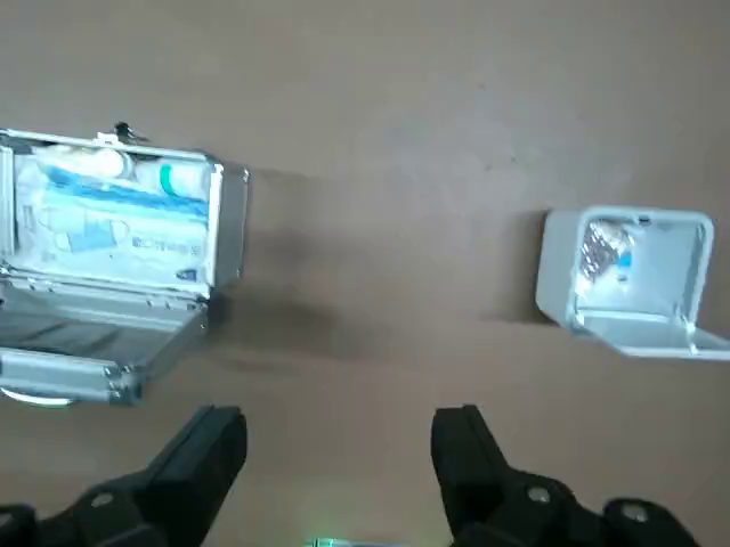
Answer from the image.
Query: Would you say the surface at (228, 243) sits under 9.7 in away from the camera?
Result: no
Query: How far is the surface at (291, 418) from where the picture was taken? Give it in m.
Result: 0.652 m
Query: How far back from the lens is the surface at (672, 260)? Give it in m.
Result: 0.527 m
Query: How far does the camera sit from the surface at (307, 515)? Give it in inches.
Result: 26.8 in
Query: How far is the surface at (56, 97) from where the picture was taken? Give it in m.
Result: 0.574 m
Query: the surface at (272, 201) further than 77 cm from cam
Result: no
